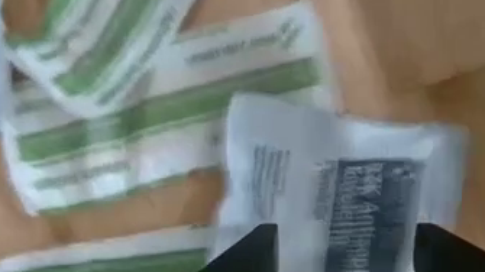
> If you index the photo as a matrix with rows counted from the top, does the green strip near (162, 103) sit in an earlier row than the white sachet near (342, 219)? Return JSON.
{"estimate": "yes"}
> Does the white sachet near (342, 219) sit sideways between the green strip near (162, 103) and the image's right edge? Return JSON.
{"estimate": "yes"}
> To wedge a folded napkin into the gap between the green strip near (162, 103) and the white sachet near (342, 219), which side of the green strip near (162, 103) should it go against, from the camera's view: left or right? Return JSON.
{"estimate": "right"}
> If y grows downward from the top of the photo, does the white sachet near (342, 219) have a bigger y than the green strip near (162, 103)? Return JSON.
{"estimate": "yes"}
